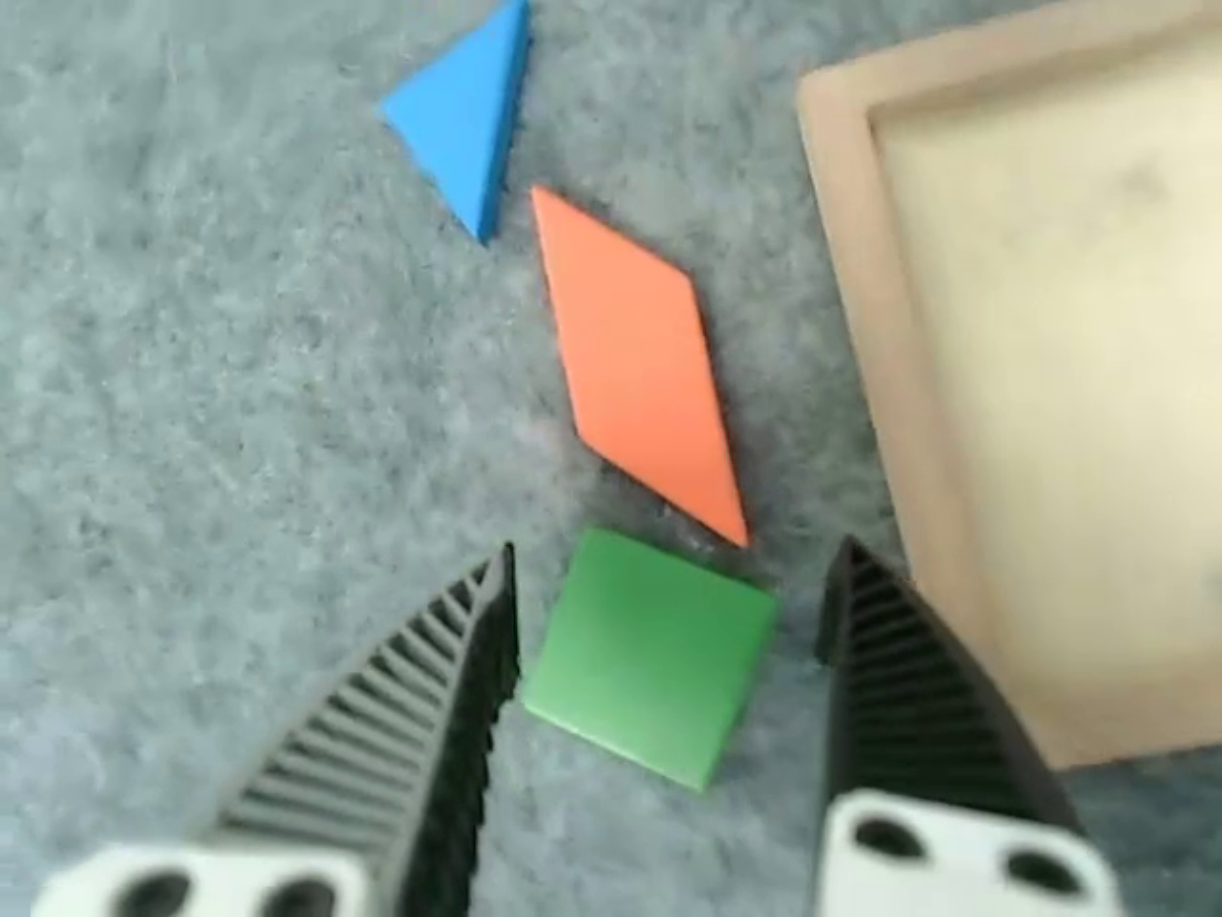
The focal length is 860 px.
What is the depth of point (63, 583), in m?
0.179
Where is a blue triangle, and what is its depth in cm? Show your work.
Location: (463, 109)
Edges: (384, 99), (512, 122)
Size in pixels = sqrt((512 - 384)**2 + (122 - 99)**2) = 130 px
True size ~ 2.5 cm
Depth = focal length * true size / size in pixels = 860 * 2.5 / 130 = 16.5 cm
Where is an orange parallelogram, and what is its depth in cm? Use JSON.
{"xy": [638, 362], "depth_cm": 15.1}
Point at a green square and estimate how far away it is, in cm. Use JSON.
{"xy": [650, 652], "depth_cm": 14.6}
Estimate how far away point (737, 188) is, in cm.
16.0
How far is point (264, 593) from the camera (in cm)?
17.1
